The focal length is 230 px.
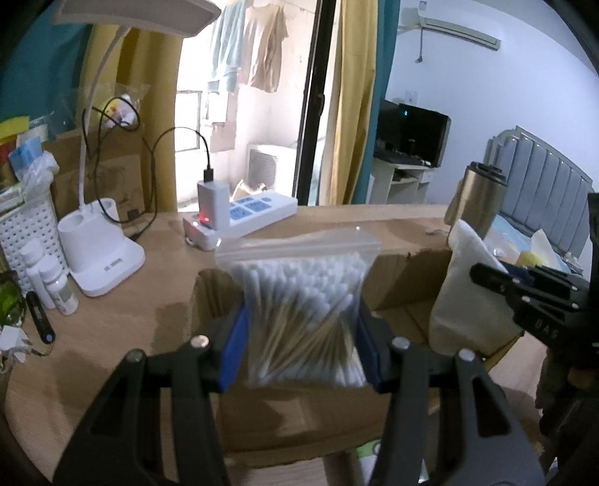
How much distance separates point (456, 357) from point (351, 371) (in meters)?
0.051

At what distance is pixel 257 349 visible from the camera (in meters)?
0.104

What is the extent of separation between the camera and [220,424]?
0.359 ft

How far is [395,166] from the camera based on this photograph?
3.675 ft

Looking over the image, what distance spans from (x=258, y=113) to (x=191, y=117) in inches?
26.40

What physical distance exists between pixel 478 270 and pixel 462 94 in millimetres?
2140

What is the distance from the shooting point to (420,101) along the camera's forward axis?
1531 millimetres

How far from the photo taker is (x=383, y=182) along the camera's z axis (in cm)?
118.3

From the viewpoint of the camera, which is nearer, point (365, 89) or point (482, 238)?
point (482, 238)

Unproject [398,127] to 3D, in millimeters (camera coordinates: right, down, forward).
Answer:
(788, -895, 1512)

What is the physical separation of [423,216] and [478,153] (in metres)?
1.739

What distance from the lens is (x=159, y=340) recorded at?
0.528ft

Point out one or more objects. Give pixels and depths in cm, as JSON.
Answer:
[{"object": "wooden worktop", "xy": [123, 325], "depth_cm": 16.1}, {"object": "open cardboard box", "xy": [407, 272], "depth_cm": 20.7}]

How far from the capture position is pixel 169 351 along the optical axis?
155 millimetres

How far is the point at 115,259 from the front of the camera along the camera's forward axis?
216 mm

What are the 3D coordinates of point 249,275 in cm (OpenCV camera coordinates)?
(-2.4, 1.7, 11.0)

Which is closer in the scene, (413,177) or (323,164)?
(323,164)

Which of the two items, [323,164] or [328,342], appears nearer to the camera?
[328,342]
